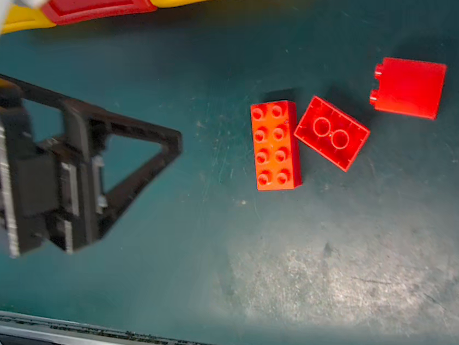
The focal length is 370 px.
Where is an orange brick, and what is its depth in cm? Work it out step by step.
Location: (277, 165)
Endpoints: (254, 147), (297, 144)
Size in the image = sqrt((297 - 254)**2 + (147 - 144)**2) = 43 px
Real size ~ 3.4 cm
Depth = focal length * real size / size in the image = 370 * 3.4 / 43 = 29.3 cm
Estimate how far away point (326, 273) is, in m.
0.295
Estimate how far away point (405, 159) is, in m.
0.266
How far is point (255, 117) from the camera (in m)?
0.285
